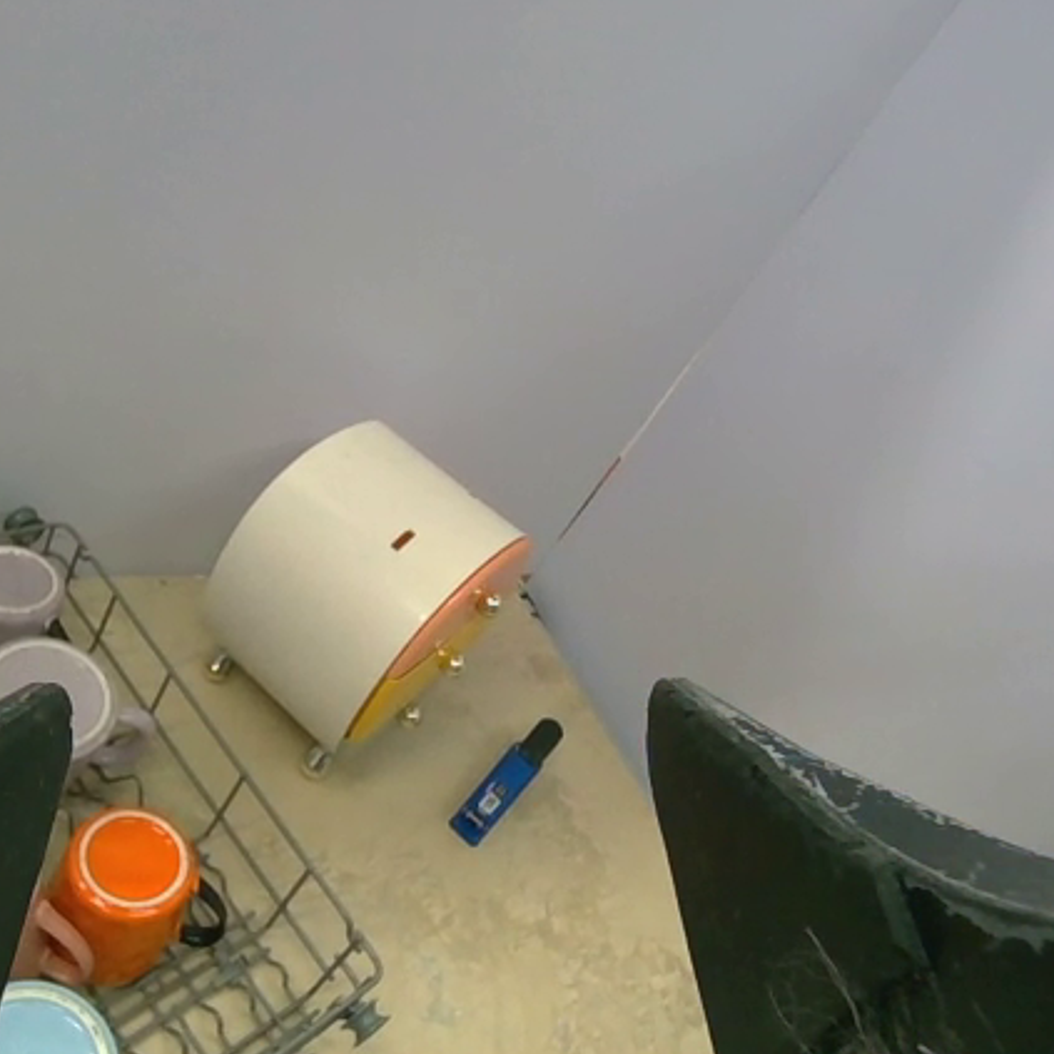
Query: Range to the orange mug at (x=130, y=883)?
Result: It's about 605 mm away.
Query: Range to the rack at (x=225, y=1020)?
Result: It's about 664 mm away.
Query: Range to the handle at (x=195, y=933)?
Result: It's about 669 mm away.
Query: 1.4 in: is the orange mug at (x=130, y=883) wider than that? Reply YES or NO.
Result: YES
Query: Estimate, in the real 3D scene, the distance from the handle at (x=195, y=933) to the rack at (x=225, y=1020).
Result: Estimated: 63 mm.
